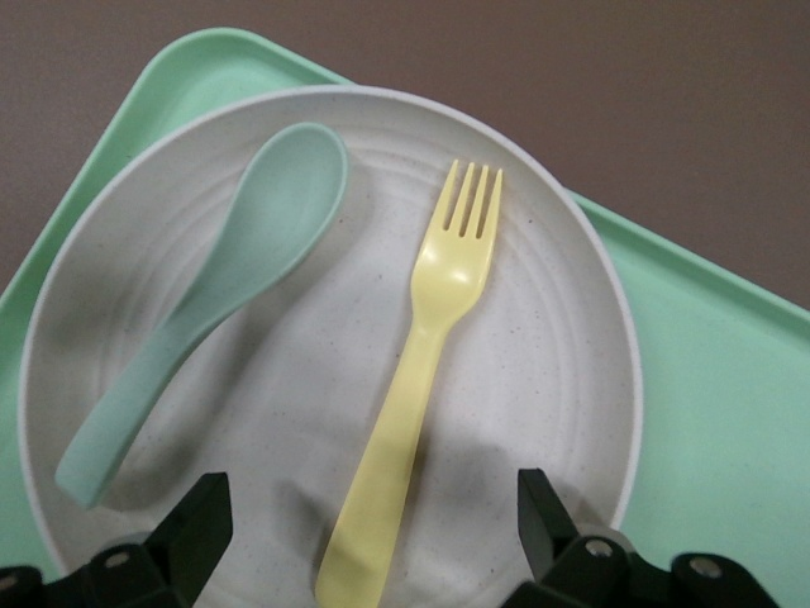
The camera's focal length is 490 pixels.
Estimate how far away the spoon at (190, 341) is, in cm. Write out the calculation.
Physical span ≈ 14.3 cm
Edge pixels: (81, 506), (331, 130)
Span in the image = √((331 - 81)² + (506 - 130)²) = 452 px
Depth = focal length · physical span / span in the image = 490 · 14.3 / 452 = 15.5 cm
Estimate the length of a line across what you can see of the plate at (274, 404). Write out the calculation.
Physical span ≈ 19.0 cm
Edge pixels: (25, 347), (637, 347)
Span in the image = 637 - 25 = 612 px
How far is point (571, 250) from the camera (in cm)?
15.5
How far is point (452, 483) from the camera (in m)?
0.17
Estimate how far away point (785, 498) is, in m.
0.16
